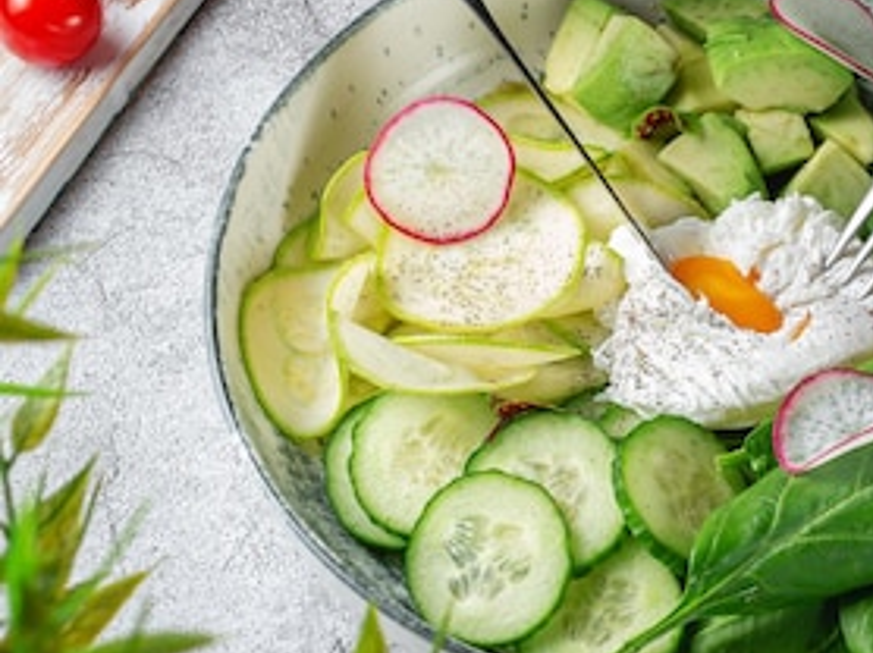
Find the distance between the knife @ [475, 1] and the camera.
75.5 cm.

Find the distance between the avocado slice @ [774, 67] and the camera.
77.8 cm.

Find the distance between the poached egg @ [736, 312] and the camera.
75.3 cm.

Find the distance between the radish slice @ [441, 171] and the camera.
76.1 cm.

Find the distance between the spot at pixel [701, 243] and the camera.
76.8 cm.

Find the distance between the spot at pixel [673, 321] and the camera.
74.9 cm.

